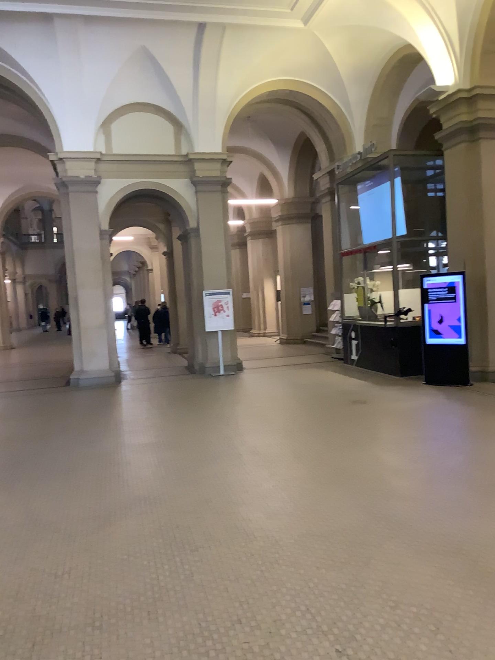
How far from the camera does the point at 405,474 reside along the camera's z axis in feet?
15.0

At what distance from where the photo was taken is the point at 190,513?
4074 mm

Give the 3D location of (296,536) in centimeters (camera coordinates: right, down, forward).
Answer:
(33, 140, 358)

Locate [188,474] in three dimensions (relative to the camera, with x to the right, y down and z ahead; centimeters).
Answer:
(-53, 137, 493)

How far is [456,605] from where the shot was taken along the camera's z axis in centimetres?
270

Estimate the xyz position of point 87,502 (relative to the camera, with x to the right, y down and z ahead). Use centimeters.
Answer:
(-128, 145, 439)

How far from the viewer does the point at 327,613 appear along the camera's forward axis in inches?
106

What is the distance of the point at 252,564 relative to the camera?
3.24 metres

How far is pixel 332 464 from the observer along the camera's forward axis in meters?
4.94

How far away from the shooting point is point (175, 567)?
326 centimetres

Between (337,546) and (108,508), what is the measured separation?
186 centimetres

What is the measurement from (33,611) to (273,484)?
7.08ft

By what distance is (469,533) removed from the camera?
3.48m

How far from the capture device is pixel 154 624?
271 centimetres
